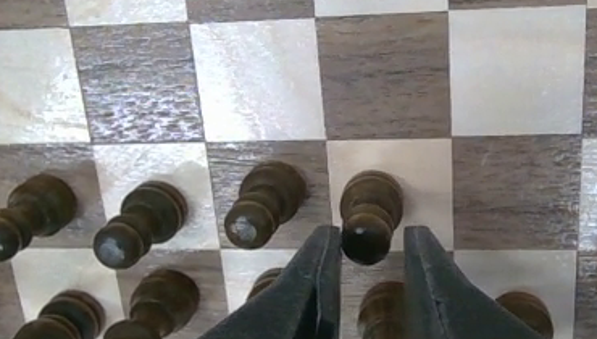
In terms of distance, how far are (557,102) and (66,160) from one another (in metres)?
0.124

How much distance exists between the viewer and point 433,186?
0.557 feet

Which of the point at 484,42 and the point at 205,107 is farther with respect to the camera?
the point at 205,107

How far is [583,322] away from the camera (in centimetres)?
17.3

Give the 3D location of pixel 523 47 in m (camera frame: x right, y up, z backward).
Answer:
(0.051, 0.028, -0.154)

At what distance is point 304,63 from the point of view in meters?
0.167

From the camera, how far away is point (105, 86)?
0.591ft

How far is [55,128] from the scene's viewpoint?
0.614 feet

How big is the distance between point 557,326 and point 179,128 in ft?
0.357

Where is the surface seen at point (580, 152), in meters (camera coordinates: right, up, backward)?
(0.067, 0.004, -0.159)

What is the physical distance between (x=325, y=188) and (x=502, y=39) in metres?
0.056

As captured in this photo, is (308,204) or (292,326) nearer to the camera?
(292,326)

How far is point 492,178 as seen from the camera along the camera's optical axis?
0.166 meters

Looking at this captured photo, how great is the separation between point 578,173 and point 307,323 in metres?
0.094

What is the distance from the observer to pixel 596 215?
163mm

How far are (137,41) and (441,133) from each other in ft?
0.250

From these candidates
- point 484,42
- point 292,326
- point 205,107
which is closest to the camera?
point 292,326

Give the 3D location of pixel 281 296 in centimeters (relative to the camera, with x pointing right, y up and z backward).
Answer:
(-0.2, -1.8, -10.3)

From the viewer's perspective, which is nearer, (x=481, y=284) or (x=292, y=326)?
(x=292, y=326)

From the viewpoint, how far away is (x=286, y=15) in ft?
0.538

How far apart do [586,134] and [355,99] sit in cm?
5.5

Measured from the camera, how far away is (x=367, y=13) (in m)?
0.160

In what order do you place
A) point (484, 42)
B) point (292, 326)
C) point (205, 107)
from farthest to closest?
point (205, 107) → point (484, 42) → point (292, 326)
